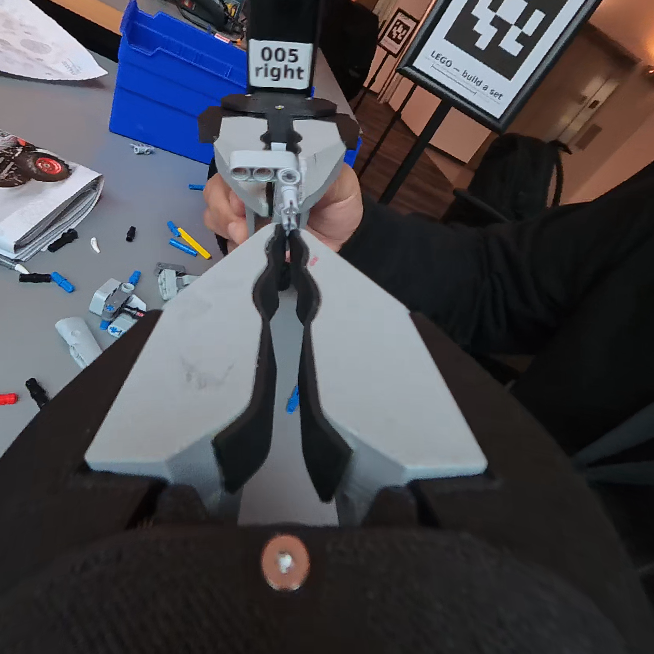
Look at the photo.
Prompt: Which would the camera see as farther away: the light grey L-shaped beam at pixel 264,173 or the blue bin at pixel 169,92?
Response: The blue bin, it's more distant.

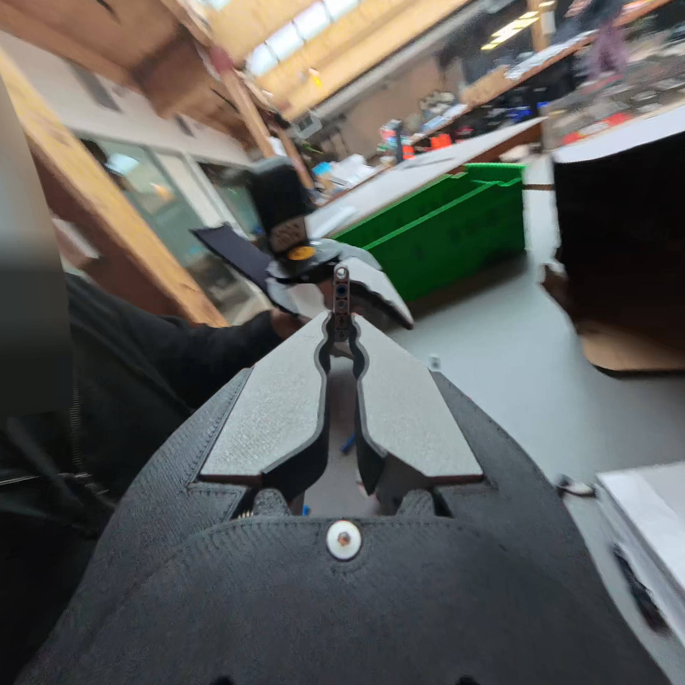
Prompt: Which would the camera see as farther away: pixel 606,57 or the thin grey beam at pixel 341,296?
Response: Pixel 606,57, it's more distant.

